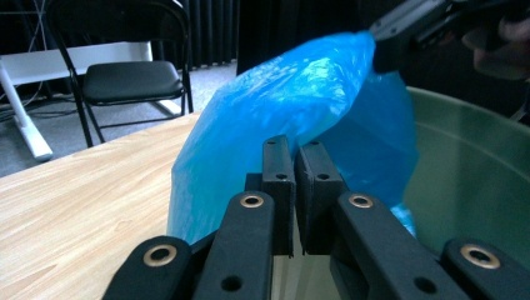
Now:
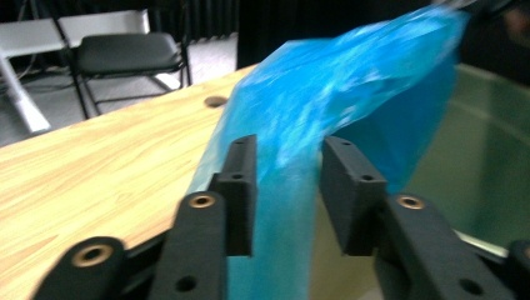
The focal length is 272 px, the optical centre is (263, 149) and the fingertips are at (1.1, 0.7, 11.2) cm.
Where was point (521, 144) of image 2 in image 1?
[495, 166]
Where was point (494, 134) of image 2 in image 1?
[464, 153]
